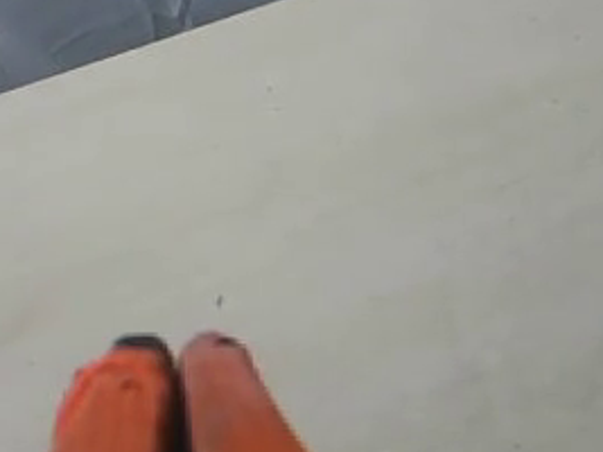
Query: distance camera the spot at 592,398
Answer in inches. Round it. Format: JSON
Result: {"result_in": 19}
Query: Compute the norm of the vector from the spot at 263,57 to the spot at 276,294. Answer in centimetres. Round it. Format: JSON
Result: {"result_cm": 20}
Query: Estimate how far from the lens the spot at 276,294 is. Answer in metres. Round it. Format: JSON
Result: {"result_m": 0.54}
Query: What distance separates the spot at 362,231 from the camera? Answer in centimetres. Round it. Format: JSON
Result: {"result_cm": 57}
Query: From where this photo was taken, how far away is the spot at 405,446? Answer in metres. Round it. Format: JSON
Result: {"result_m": 0.48}
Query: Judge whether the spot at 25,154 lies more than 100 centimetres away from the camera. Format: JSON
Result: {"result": false}
